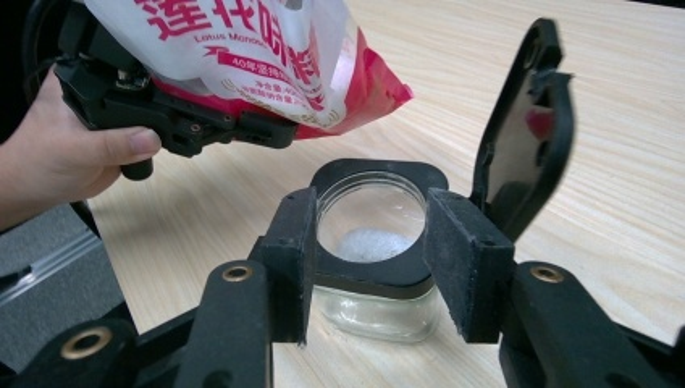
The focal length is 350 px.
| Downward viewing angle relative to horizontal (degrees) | 48 |
